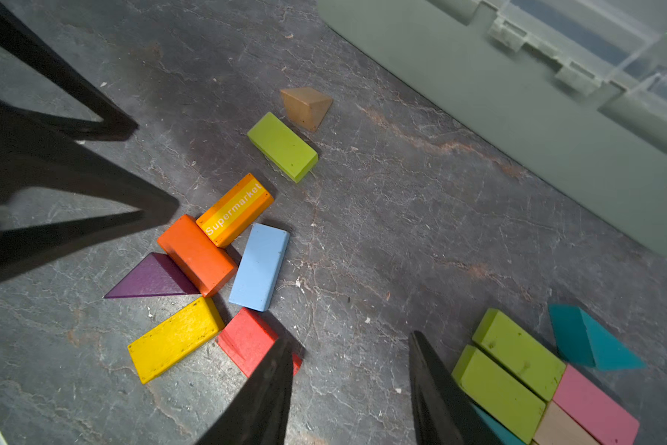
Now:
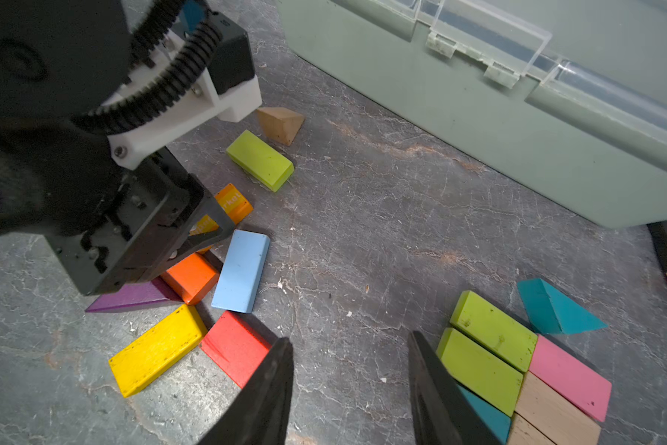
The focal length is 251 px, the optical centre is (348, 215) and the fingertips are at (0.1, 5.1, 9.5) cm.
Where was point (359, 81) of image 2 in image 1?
[397, 64]
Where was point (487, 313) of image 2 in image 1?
[515, 336]
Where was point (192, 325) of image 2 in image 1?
[209, 318]
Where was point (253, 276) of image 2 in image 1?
[271, 274]
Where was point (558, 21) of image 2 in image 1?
out of view
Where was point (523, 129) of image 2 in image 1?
[587, 141]
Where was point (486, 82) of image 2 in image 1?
[554, 83]
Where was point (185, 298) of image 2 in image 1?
[203, 291]
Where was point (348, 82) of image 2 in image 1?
[383, 63]
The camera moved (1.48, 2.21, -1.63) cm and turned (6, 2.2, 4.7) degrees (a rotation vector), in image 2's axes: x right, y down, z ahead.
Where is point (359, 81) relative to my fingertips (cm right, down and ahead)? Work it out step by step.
In image 1: (397, 64)
Lens distortion: small
Without the rotation = (397, 64) rotated by (-6, -2.2, -4.7) degrees = (374, 96)
Parallax in x = 374 − 359 = 15 px
Pixels from centre = 374 − 348 = 26 px
Depth = (focal length × move right − pixels from centre × move ahead) / parallax = (251 × 1.48 − 26 × (-1.63)) / 15 = (371.48 − (-42.38)) / 15 = 413.86 / 15 = 27.6 cm
Right of the camera ≈ 1.2 cm
Down from the camera ≈ -13.6 cm
From the fingertips = (right, down, depth) − fingertips = (1.2, -13.6, 27.6) − (0.1, 5.1, 9.5) = (1.1, -18.7, 18.1) cm
Would closing now pinch that exact spot? no
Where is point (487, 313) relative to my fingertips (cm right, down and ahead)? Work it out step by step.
In image 1: (515, 336)
Lens distortion: small
Without the rotation = (515, 336) rotated by (-6, -2.2, -4.7) degrees = (521, 352)
Parallax in y = 352 − 313 = 39 px
Pixels from centre = 352 − 215 = 137 px
Depth = (focal length × move down − pixels from centre × move ahead) / parallax = (251 × 2.21 − 137 × (-1.63)) / 39 = (554.71 − (-223.31)) / 39 = 778.02 / 39 = 19.9 cm
Right of the camera ≈ 11.1 cm
Down from the camera ≈ 7.3 cm
From the fingertips = (right, down, depth) − fingertips = (11.1, 7.3, 19.9) − (0.1, 5.1, 9.5) = (11.0, 2.2, 10.4) cm
Would closing now pinch that exact spot? no
